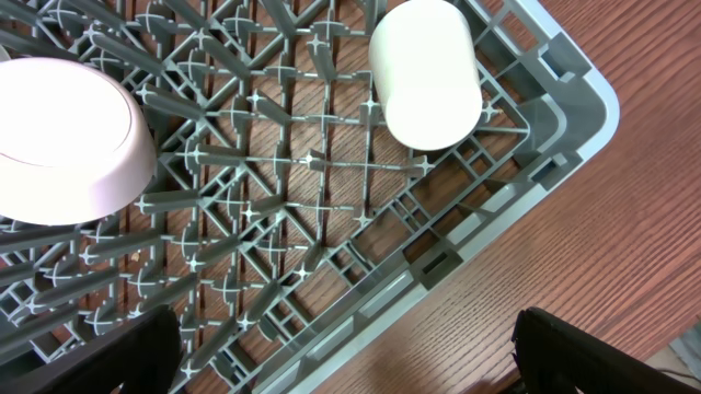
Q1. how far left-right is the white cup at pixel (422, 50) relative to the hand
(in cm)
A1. From here, 4.3 cm to the right.

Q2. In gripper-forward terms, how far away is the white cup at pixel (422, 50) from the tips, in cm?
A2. 15.5 cm or so.

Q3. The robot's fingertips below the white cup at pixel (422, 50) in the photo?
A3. Yes.

